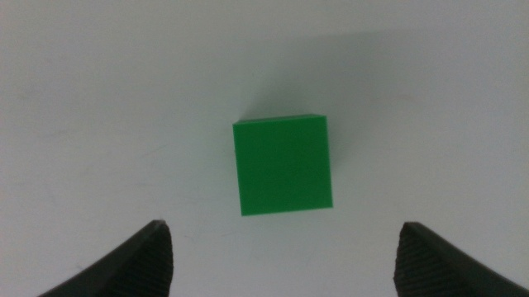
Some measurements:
Set the gripper width for the green cube located at (283, 166): how wide is it? (in centimeters)
Answer: Roughly 4.9 cm.
Let me know the depth of the green cube located at (283, 166). (in centimeters)
Answer: Roughly 19.6 cm.
